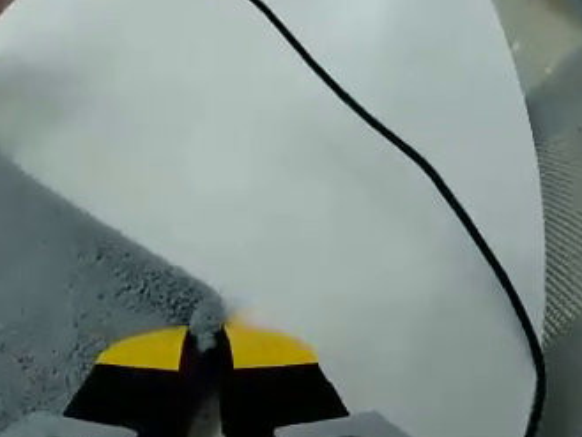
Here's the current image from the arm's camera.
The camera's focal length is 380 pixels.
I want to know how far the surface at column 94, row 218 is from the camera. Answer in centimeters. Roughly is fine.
15 centimeters.
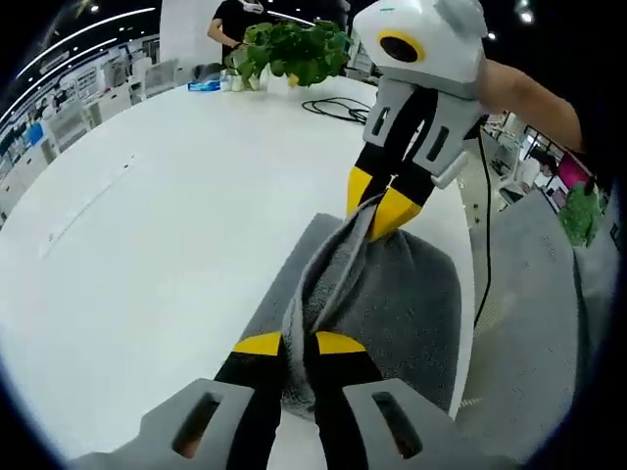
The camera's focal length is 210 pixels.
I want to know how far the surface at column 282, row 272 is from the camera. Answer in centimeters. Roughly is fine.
17 centimeters.
